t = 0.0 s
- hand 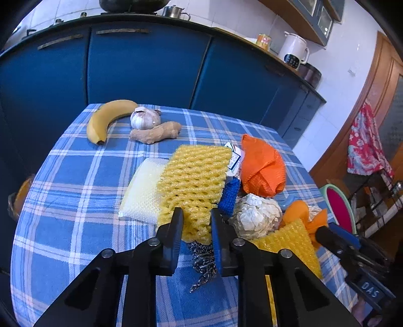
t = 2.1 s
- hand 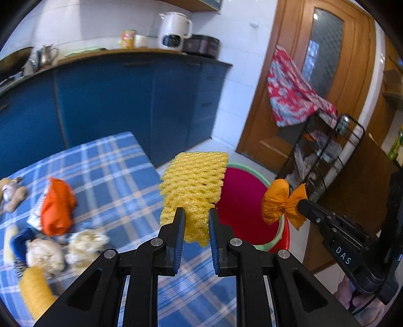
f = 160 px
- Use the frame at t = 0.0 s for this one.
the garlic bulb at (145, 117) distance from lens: 0.242 m
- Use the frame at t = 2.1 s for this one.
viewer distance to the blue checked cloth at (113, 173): 0.290 m
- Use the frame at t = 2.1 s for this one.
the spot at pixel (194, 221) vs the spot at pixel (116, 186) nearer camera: the spot at pixel (194, 221)
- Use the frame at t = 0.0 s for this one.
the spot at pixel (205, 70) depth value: 0.468 m
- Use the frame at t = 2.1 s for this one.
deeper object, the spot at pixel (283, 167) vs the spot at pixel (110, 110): the spot at pixel (283, 167)
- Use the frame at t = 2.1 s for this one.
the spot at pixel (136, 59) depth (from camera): 0.507 m
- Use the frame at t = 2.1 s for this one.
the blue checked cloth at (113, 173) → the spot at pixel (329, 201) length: 1.342 m
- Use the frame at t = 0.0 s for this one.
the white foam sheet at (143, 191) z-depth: 0.156 m
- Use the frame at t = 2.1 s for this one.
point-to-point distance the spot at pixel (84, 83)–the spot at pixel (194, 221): 0.620 m
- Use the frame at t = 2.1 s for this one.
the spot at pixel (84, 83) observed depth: 0.391 m
